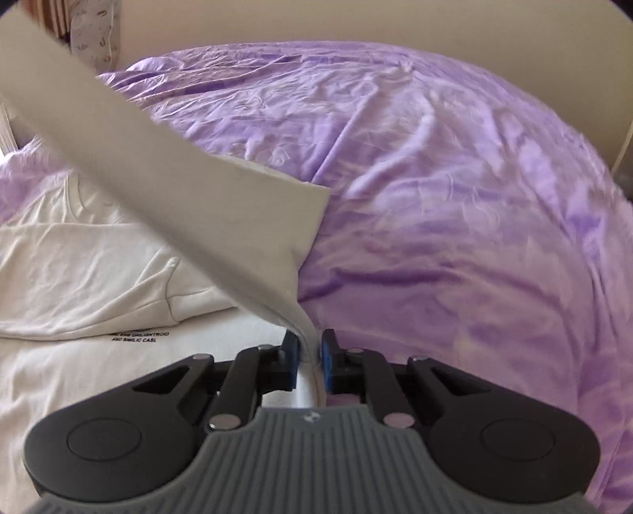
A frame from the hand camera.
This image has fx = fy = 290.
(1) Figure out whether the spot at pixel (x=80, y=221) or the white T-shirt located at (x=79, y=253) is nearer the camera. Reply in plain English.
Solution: Closer: the white T-shirt located at (x=79, y=253)
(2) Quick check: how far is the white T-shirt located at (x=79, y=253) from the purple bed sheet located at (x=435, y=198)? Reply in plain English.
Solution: They're about 353 millimetres apart.
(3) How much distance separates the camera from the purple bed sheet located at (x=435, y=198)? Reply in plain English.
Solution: 268 millimetres.
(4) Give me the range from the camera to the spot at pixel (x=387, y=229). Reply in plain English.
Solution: Looks like 250 millimetres.
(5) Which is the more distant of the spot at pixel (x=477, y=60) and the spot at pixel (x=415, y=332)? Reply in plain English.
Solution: The spot at pixel (x=477, y=60) is further away.
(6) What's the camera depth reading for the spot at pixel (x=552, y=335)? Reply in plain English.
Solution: Depth: 154 millimetres.
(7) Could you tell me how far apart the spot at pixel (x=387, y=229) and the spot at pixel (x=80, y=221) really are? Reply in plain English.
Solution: Roughly 352 millimetres in a straight line.
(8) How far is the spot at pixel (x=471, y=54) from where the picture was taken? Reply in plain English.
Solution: Roughly 1196 millimetres.
